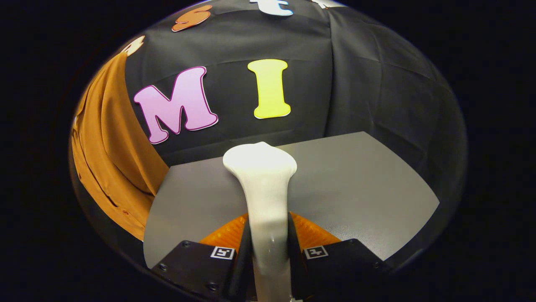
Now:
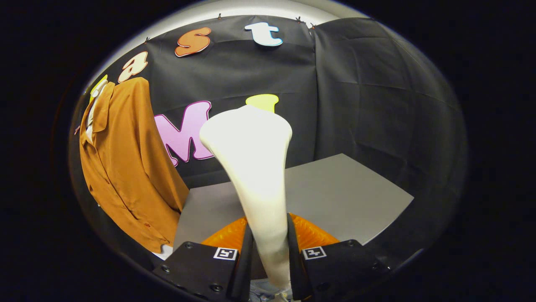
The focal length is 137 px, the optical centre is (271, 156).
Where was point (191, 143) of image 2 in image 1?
[182, 113]
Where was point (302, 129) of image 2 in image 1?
[314, 99]
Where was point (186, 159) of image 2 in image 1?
[177, 131]
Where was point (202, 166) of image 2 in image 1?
[195, 138]
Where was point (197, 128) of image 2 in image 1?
[189, 96]
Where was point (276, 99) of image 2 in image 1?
[285, 65]
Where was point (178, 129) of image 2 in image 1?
[168, 98]
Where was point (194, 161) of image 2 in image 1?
[186, 132]
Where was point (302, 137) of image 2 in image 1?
[313, 107]
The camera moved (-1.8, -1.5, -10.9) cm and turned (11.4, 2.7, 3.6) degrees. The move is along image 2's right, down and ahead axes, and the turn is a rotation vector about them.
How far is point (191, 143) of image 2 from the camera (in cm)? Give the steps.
In image 1: (182, 113)
Lens distortion: too large to triangulate
Estimated depth ≈ 59.9 cm
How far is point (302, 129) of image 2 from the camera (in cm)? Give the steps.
In image 1: (314, 99)
Lens distortion: too large to triangulate
Estimated depth ≈ 83.3 cm
